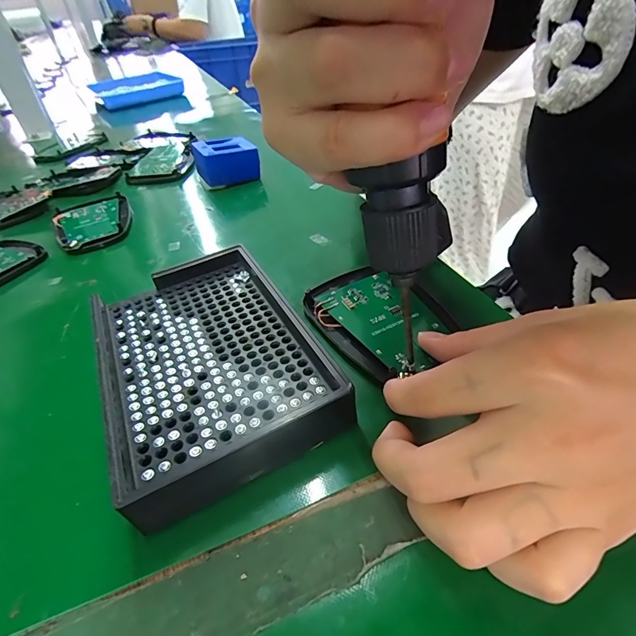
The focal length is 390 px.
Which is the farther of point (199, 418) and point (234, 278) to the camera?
point (234, 278)

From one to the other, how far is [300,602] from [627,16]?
0.812 ft

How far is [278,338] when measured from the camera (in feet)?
0.618

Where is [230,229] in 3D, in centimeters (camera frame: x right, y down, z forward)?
(-7.0, -7.2, 31.6)

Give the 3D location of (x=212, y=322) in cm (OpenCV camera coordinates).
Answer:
(-5.5, 0.3, 20.3)

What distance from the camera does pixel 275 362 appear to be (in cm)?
17.6

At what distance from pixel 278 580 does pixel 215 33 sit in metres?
2.509

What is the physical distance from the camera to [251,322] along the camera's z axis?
200 millimetres

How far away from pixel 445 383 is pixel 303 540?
72mm

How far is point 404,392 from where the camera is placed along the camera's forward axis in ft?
0.456

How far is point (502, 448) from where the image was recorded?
105mm

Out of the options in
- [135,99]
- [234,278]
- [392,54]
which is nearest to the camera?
[392,54]

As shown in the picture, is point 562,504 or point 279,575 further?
point 279,575

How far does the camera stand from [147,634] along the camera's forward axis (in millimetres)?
116

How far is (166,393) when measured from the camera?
0.560 feet

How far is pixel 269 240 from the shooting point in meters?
0.297

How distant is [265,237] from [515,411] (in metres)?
0.233

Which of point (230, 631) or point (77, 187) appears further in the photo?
point (77, 187)

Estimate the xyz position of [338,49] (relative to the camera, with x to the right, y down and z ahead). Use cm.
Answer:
(0.5, -6.5, 9.6)

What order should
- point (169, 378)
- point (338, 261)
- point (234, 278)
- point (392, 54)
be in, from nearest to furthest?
point (392, 54) → point (169, 378) → point (234, 278) → point (338, 261)

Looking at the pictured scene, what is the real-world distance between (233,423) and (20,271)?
9.81 inches

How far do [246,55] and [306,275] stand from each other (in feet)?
5.537

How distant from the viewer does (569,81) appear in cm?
17.7
